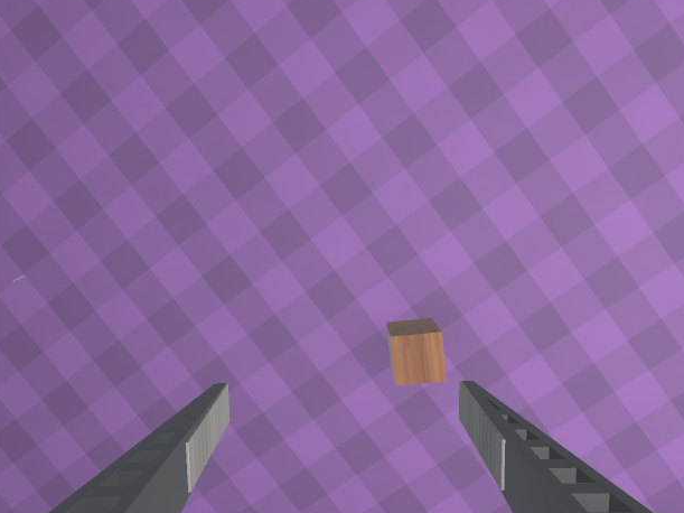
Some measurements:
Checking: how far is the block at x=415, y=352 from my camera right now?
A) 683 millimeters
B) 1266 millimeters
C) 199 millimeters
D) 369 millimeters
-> C
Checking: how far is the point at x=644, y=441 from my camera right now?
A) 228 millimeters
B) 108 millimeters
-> A
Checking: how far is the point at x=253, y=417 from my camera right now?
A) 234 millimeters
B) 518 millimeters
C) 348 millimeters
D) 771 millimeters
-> A
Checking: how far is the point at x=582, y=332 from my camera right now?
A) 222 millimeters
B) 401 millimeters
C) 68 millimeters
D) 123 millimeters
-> A
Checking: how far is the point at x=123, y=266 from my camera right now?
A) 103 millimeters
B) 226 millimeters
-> B
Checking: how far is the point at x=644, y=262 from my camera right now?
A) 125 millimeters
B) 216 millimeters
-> B
